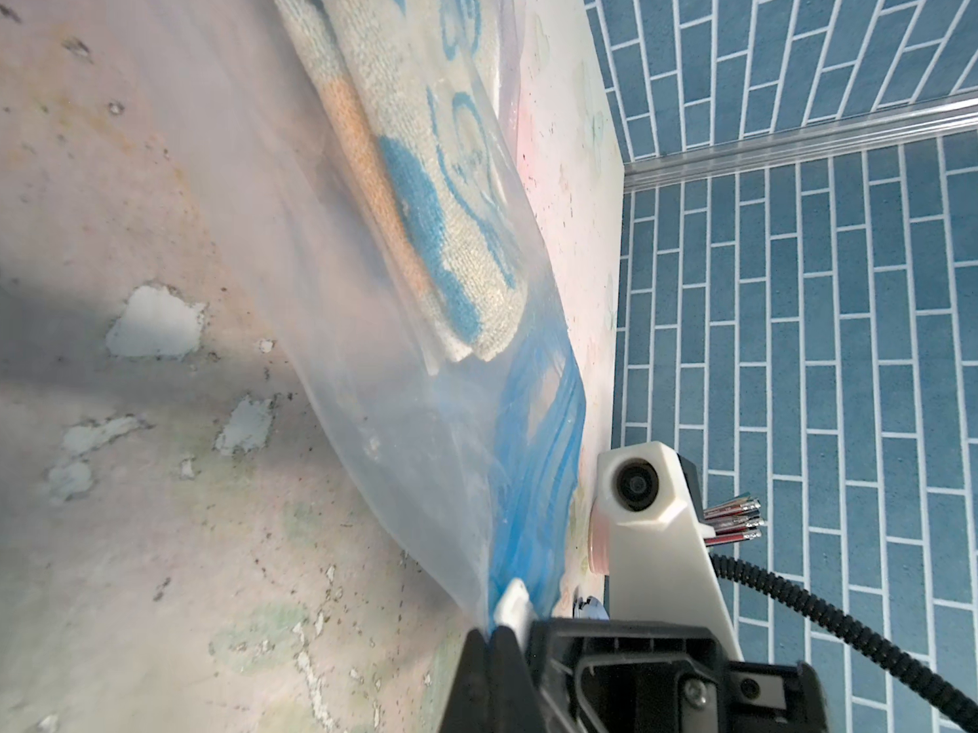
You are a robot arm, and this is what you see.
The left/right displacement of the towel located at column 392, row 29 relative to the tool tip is 1.4 inches to the left.
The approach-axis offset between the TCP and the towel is 5.4 inches.
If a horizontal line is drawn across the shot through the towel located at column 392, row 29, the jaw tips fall below it.
